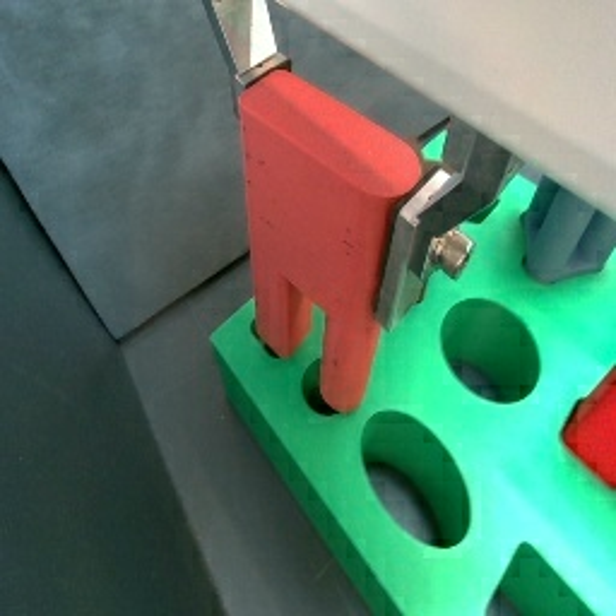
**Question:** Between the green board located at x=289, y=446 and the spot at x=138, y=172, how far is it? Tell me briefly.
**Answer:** It comes to 0.190 m.

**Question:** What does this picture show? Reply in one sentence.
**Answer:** A gripper with metal fingers holds a red two-pronged piece with its prongs at two holes in a green board, on a dark grey surface.

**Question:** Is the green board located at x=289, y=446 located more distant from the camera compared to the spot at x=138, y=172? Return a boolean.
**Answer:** False

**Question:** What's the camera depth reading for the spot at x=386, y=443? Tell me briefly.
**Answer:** 0.212 m from the camera.

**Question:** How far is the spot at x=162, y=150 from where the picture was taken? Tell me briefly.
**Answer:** The depth is 0.279 m.

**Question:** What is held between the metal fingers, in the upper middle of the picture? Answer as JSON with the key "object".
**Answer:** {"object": "red two-pronged piece"}

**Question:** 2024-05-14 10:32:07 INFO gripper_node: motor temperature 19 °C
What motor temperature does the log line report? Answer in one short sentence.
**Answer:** The motor temperature is 19 °C.

